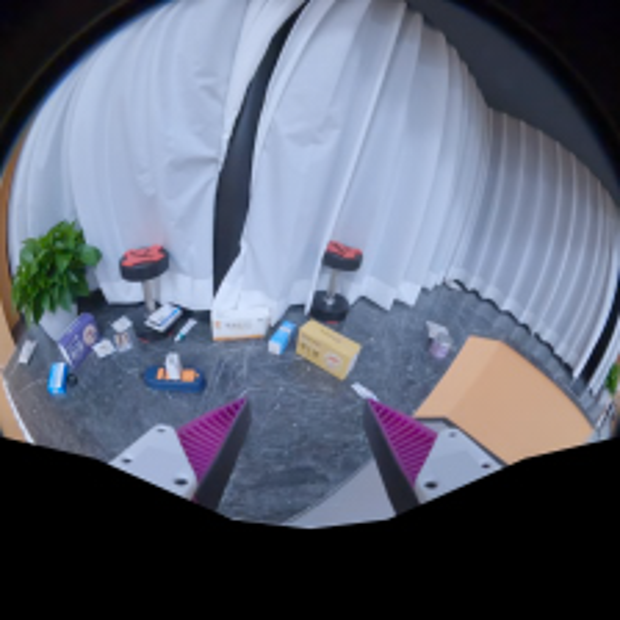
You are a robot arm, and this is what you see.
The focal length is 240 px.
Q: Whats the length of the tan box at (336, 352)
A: I'd guess 6.6 inches.
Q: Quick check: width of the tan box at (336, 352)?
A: Close to 4.2 inches.
